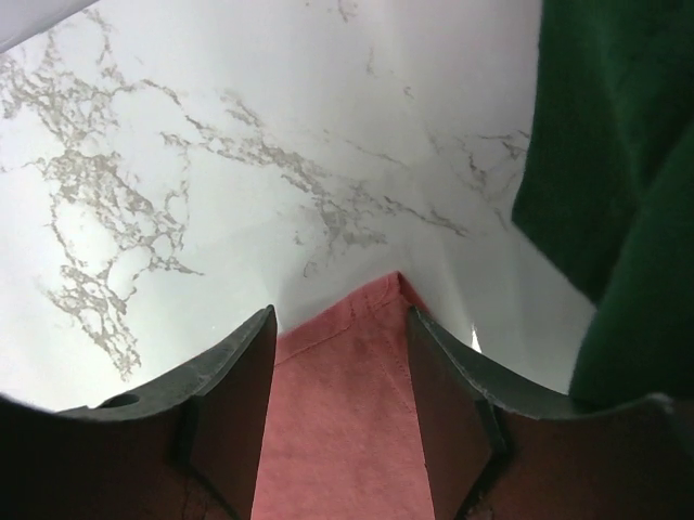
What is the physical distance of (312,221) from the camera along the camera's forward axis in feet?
0.51

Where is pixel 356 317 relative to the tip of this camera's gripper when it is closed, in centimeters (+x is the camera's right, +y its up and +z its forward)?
(0.6, 0.0, 0.8)

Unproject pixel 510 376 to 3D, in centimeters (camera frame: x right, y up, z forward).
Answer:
(3.4, -2.4, 8.8)

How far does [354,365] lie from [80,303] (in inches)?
4.53

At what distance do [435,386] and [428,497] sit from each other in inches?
3.26

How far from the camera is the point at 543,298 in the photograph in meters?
0.15

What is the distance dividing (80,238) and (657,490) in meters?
0.19

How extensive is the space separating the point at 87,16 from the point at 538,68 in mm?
168

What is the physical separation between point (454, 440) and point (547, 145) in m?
0.10

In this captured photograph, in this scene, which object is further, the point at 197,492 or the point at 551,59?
the point at 551,59

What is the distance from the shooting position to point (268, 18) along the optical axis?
152 mm

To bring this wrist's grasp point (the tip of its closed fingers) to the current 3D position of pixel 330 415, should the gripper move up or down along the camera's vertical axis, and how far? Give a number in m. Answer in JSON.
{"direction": "down", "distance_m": 0.039}

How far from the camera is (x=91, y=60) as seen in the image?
0.16 m

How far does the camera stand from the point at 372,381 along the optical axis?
159 millimetres

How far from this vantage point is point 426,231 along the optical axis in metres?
0.15

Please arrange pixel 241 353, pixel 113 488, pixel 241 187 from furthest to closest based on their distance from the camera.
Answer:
pixel 241 187 > pixel 241 353 > pixel 113 488

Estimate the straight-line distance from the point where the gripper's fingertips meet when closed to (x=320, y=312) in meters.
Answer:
0.01

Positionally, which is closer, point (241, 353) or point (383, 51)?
point (241, 353)

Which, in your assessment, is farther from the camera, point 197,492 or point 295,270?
point 295,270

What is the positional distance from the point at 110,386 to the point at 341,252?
11.2 centimetres

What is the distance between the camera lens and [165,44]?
0.16m

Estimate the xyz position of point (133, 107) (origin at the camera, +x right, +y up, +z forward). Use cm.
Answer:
(-8.2, 5.9, 16.2)

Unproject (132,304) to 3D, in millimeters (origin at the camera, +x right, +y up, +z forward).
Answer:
(-85, -18, 170)

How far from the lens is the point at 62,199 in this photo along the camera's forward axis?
0.17 m

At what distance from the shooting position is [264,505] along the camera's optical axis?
17.0 cm

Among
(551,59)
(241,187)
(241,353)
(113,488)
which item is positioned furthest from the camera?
(241,187)

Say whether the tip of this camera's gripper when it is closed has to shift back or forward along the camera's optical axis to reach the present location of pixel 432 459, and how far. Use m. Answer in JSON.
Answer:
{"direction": "back", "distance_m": 0.041}
